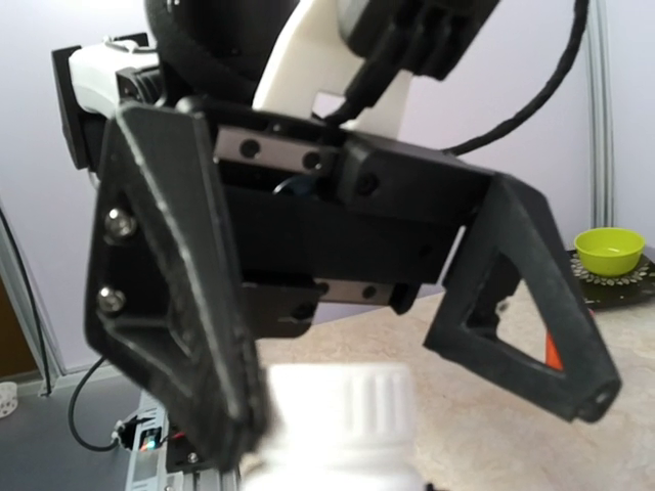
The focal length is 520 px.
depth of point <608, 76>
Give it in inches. 32.9 inches
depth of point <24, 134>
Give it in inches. 27.0 inches
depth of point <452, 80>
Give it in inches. 31.7 inches
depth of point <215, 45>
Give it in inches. 7.6 inches
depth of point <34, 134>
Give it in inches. 27.1 inches
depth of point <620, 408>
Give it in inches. 20.5 inches
